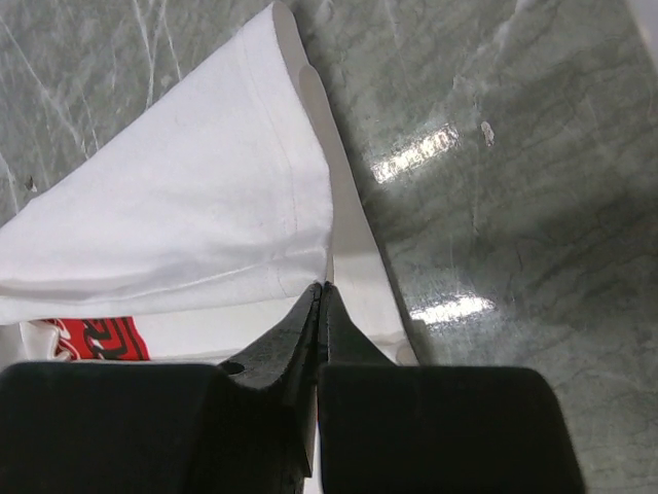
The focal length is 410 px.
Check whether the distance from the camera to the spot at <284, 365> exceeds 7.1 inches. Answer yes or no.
no
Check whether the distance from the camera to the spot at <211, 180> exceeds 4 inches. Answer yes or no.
yes
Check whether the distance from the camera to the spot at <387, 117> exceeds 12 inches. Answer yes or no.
no
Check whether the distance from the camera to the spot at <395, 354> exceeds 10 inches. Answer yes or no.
no
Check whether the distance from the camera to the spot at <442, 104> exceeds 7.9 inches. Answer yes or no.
no
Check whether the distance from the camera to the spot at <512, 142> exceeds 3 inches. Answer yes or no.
yes
